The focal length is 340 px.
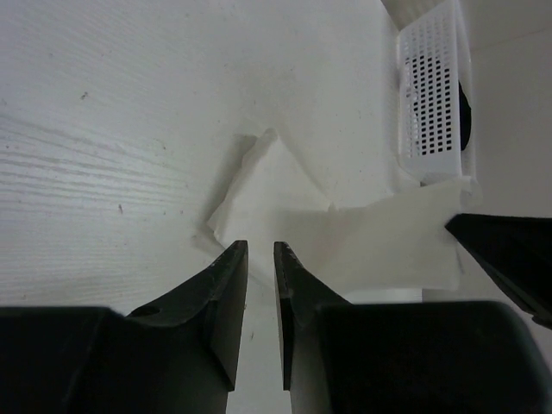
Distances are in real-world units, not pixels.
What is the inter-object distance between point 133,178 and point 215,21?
148mm

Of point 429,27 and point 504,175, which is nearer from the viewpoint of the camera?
point 429,27

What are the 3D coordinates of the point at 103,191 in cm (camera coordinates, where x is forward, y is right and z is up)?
(18.8, -9.3, 1.2)

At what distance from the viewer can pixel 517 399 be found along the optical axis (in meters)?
0.028

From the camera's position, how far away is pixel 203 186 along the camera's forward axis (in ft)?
0.806

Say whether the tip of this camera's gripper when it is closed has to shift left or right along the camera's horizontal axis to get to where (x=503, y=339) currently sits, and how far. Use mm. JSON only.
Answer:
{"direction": "right", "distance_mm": 26}

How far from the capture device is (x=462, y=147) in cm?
72.2

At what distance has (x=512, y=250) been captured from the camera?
8.19 inches

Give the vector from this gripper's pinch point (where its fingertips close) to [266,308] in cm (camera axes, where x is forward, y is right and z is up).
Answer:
(15.0, 0.2, -6.9)

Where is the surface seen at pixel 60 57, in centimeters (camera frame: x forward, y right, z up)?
(17.3, -10.8, 8.0)

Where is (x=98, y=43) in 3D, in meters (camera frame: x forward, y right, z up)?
(0.189, -0.097, 0.095)

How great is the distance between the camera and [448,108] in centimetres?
55.0

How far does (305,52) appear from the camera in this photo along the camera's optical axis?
36.8 centimetres

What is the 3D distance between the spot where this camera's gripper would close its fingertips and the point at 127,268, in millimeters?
94

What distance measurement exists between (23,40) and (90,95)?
0.117 feet

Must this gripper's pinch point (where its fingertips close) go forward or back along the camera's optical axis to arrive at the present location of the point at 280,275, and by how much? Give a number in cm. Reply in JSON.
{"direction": "back", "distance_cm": 4.8}

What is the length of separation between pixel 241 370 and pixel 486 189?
2.262 ft

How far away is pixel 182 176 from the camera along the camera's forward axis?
232 millimetres

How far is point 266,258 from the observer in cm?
29.6

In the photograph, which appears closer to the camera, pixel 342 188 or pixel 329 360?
pixel 329 360

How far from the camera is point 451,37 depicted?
1.831 feet

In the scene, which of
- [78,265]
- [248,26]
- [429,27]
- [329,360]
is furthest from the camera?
[429,27]

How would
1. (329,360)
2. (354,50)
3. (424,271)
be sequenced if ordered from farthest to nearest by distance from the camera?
(354,50), (424,271), (329,360)

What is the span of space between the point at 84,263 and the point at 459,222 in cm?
22.7

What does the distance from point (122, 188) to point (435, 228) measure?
20.3 cm

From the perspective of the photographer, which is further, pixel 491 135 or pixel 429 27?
pixel 491 135
